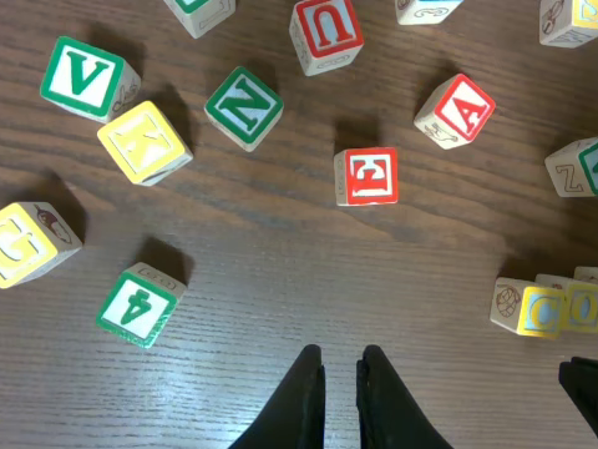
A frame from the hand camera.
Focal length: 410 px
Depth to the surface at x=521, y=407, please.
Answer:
I'd estimate 266 mm.
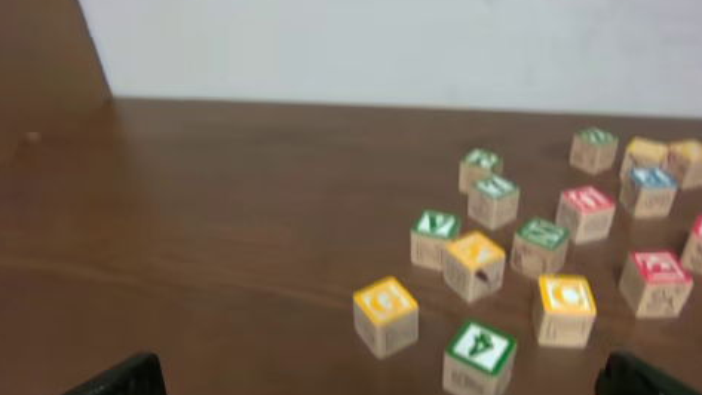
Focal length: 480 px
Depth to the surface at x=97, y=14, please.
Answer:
I'd estimate 665 mm.
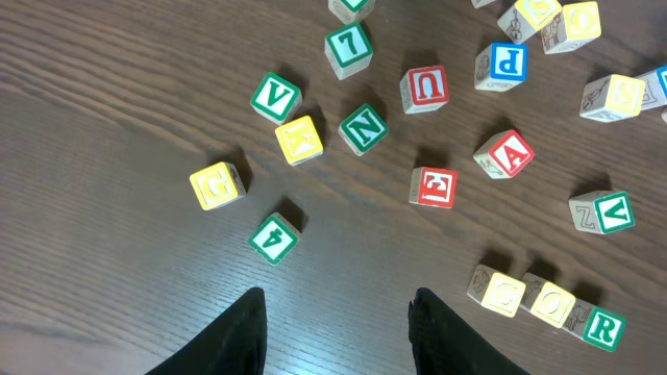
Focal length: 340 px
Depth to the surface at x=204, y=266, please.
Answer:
I'd estimate 294 mm.
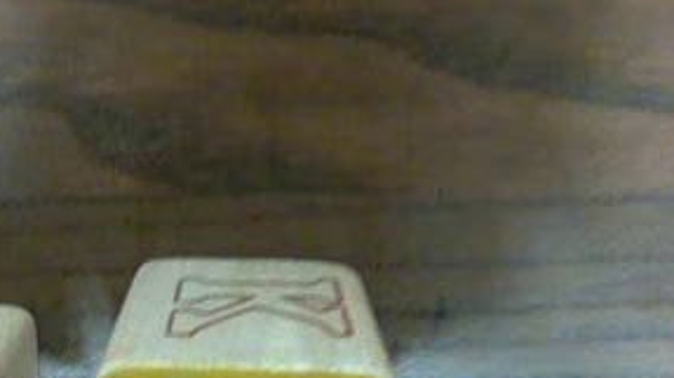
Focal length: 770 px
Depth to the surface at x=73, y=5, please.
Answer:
I'd estimate 91 mm.
